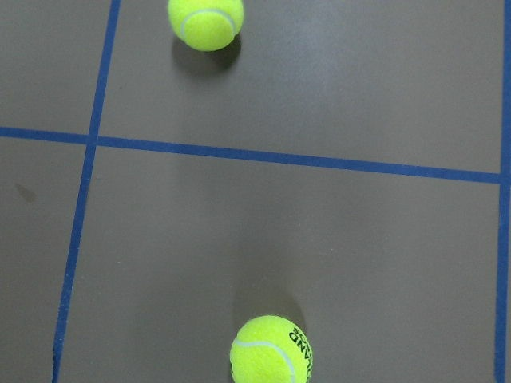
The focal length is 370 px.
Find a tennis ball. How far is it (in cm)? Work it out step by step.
Location: (270, 350)
Edges: (231, 349), (310, 349)
Apparent span = 310 - 231 = 79 px
Real span ≈ 6.0 cm
Depth = focal length × real span / apparent span = 370 × 6.0 / 79 = 28.1 cm
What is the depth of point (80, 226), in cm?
33.6
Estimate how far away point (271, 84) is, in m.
0.34
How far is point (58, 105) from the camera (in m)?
0.35
